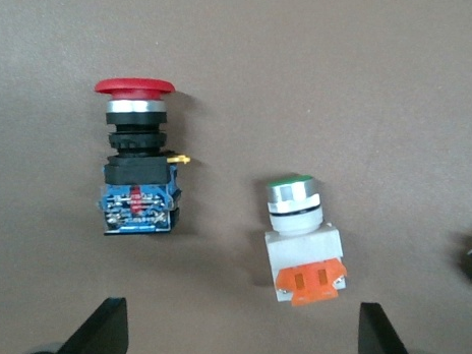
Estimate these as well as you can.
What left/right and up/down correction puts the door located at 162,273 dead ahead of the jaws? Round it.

I can't find the door in this picture.

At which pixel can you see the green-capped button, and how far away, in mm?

300,237, 194mm

